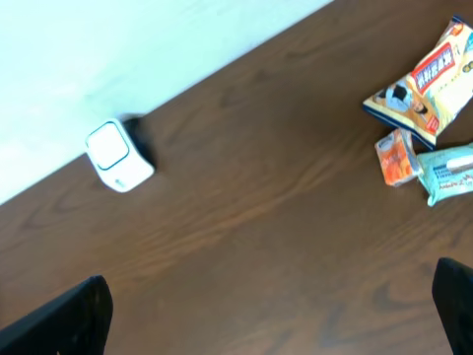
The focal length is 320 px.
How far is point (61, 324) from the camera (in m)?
0.070
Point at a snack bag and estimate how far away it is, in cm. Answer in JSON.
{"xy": [439, 77], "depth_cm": 50.1}
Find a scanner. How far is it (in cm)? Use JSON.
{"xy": [118, 156], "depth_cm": 60.5}
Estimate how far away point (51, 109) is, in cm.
61.1
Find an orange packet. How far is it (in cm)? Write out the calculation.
Position in the image: (394, 159)
Endpoints: (391, 133), (405, 182)
Size in pixels = √((405 − 391)² + (182 − 133)²) = 51 px
Actual size ≈ 8.0 cm
Distance from the camera = focal length × actual size / size in pixels = 320 × 8.0 / 51 = 50.2 cm
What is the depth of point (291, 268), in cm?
50.1
